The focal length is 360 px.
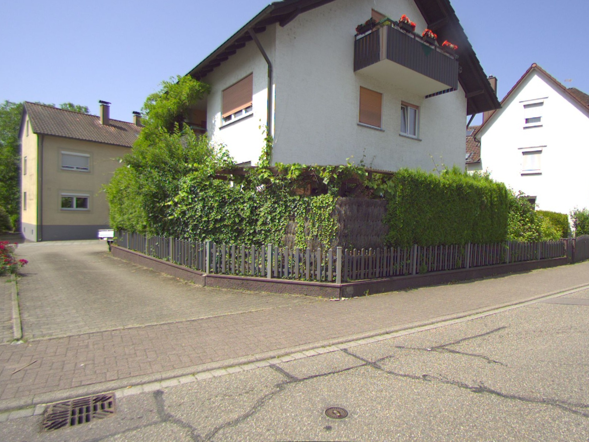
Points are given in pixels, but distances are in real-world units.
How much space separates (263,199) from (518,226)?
8804 millimetres

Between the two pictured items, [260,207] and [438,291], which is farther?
[260,207]

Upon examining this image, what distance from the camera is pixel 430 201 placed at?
8.35 m

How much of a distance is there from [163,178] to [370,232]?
16.2ft

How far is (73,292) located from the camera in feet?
23.9

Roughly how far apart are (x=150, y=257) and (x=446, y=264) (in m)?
8.11

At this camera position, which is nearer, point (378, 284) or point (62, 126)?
point (378, 284)

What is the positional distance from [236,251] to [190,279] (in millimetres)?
1396

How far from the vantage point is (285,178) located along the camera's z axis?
7.40 meters

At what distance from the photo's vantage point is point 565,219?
59.9 feet

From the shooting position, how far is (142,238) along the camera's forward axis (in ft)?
37.6

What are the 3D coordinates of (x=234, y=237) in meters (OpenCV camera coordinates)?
(-1.33, 0.36, 8.15)

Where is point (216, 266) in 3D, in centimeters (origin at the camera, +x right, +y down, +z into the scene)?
(-166, 94, 790)

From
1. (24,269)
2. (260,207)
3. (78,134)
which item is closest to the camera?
(260,207)

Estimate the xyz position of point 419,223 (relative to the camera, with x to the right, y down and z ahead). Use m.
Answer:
(2.88, 0.04, 8.16)

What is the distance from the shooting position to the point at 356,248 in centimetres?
738

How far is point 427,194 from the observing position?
27.1ft

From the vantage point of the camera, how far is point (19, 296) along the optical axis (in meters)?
6.79

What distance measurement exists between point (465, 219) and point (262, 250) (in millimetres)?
5536

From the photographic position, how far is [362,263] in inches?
298

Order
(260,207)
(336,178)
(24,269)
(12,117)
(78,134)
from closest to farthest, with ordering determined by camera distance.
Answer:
(336,178) < (260,207) < (24,269) < (78,134) < (12,117)

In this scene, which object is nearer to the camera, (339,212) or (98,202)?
(339,212)

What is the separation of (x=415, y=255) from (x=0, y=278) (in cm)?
928
